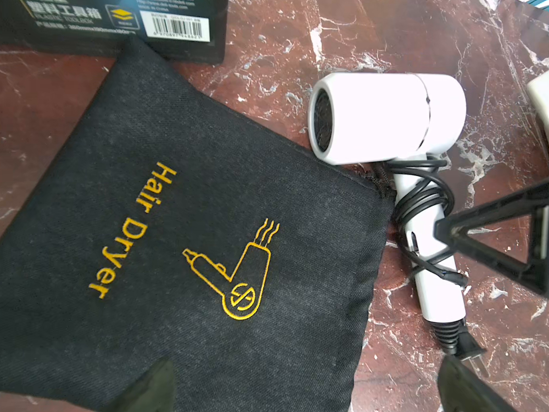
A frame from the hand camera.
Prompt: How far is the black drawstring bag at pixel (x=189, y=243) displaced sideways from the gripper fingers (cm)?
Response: Left by 8.3 cm

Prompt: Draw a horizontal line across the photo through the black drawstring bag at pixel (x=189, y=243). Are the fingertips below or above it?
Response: Below

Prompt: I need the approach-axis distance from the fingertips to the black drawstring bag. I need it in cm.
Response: 9.9 cm

